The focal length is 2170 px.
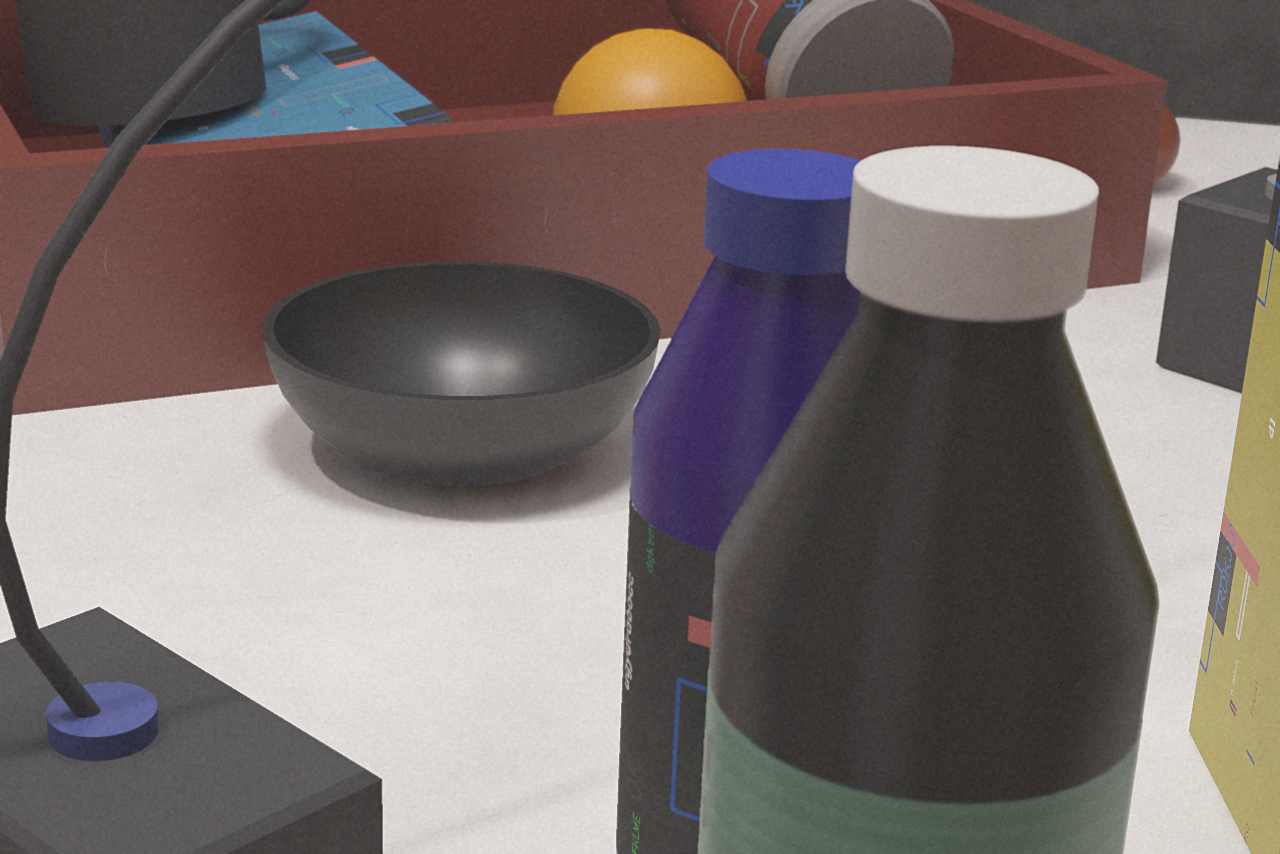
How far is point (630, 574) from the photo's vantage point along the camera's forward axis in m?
0.391

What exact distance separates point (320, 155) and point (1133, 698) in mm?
416

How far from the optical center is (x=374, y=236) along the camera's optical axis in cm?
66.2

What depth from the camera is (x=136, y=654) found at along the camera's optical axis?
42.1 cm

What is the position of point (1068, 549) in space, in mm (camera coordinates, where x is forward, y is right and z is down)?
(266, 53, 15)

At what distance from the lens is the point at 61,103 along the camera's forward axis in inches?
29.36

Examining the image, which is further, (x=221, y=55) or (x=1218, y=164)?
(x=1218, y=164)

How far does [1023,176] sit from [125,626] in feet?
0.757

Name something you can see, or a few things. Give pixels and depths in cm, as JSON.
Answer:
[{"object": "bowl", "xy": [461, 354], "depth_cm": 65.8}]

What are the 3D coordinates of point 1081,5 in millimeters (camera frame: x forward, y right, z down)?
(1125, 229, -219)

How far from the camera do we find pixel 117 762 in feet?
1.262

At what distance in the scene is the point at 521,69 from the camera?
971 millimetres

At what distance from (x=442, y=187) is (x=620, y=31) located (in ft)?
1.115

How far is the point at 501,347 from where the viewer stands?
659 millimetres

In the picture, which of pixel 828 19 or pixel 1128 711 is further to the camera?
pixel 828 19

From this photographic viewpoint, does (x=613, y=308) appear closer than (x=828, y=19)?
Yes

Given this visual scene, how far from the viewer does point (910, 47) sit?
0.785 meters

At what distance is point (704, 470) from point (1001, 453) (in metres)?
0.107
